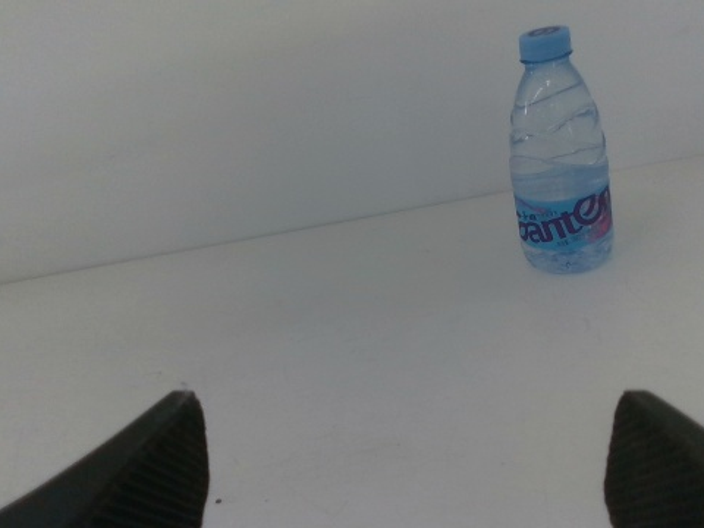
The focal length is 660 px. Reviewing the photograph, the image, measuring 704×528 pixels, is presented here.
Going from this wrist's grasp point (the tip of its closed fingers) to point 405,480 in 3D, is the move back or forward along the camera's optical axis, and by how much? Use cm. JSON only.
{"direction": "forward", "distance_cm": 21.3}

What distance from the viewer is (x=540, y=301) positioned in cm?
44.3

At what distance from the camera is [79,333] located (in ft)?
1.871

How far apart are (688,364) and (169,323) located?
1.255 ft

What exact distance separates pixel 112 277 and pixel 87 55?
21.2cm

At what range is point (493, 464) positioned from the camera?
327mm

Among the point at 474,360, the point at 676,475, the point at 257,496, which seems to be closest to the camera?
the point at 676,475

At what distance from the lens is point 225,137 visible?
61.3 centimetres

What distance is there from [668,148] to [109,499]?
599 mm

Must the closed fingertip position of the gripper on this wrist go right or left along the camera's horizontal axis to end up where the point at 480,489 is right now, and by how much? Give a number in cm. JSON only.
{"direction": "right", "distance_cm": 5.2}

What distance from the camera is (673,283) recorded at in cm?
42.3

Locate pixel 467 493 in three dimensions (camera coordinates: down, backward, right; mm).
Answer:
(109, -315, 55)

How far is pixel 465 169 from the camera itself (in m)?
0.607

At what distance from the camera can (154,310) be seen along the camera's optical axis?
1.892 feet

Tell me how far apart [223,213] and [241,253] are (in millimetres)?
46

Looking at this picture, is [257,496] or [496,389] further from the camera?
[496,389]

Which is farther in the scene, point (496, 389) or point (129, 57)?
point (129, 57)

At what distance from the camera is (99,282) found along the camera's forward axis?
0.662 metres

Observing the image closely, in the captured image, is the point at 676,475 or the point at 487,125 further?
the point at 487,125

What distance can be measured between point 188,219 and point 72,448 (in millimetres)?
285

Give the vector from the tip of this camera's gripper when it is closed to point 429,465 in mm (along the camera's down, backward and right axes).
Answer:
(70, -218, 30)

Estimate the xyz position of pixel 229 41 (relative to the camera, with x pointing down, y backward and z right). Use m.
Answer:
(-0.189, -0.570, -0.104)

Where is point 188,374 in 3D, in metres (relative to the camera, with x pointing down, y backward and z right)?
(0.078, -0.470, -0.115)

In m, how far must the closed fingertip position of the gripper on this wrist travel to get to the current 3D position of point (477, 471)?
0.224

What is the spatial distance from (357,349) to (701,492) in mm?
362

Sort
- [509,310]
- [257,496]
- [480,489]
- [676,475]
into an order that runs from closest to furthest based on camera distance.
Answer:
[676,475] → [480,489] → [257,496] → [509,310]

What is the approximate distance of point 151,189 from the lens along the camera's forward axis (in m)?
0.648
